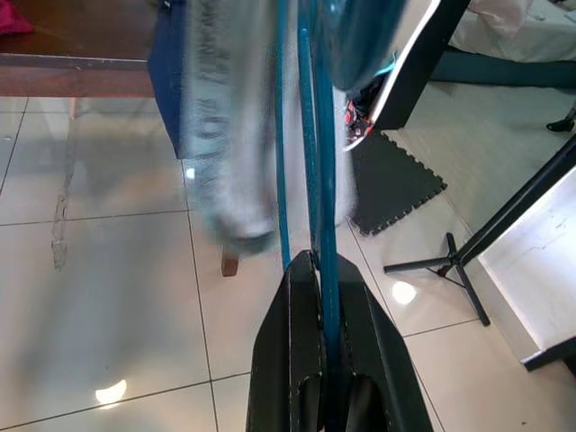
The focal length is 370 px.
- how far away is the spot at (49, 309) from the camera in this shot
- 89.5 cm from the camera.
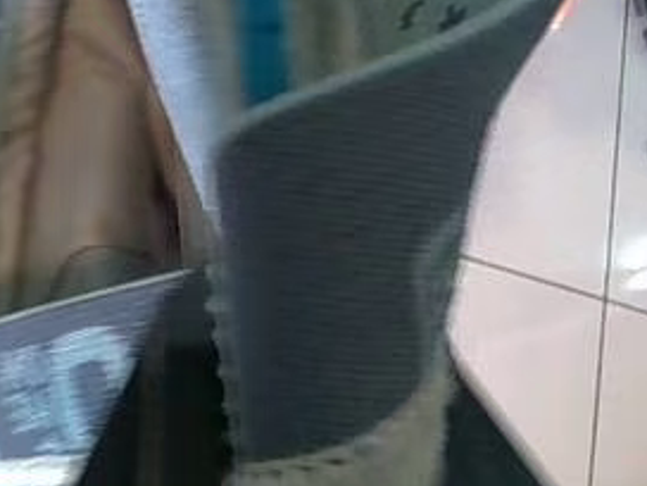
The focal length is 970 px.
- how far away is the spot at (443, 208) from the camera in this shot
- 6.3 cm from the camera.
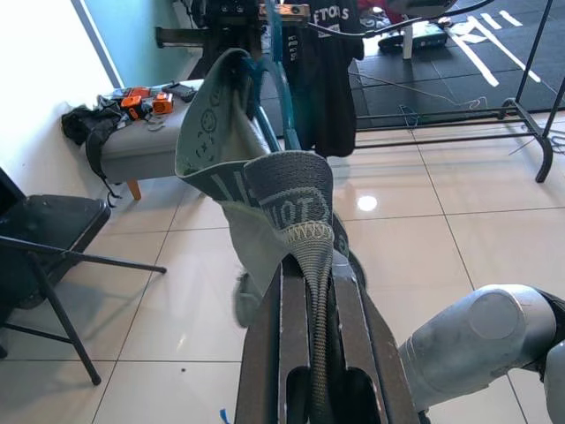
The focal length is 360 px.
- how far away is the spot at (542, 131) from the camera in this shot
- 137.7 cm from the camera.
